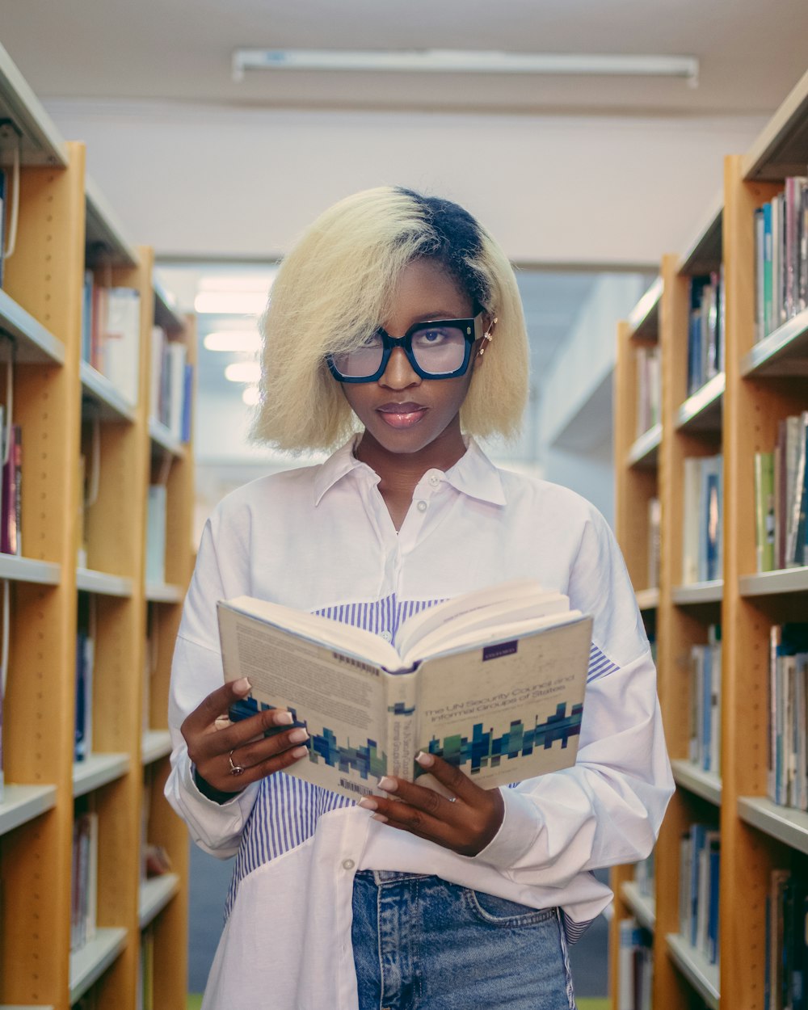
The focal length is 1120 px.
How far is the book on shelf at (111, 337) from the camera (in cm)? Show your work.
Edge pixels: (132, 288), (129, 403)
Real size ≈ 30.2 cm
Apparent size = √((132 - 129)² + (403 - 288)²) = 115 px
Distance from the camera = focal length · real size / apparent size = 1120 · 30.2 / 115 = 294.1 cm
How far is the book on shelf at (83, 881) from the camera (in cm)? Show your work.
Edge pixels: (85, 812), (82, 946)
Real size ≈ 32.3 cm
Apparent size = √((85 - 82)² + (946 - 812)²) = 134 px
Distance from the camera = focal length · real size / apparent size = 1120 · 32.3 / 134 = 270.0 cm
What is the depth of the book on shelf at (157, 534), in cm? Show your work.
Edge pixels: (157, 484), (155, 584)
Real size ≈ 31.7 cm
Apparent size = √((157 - 155)² + (584 - 484)²) = 100 px
Distance from the camera = focal length · real size / apparent size = 1120 · 31.7 / 100 = 355.0 cm
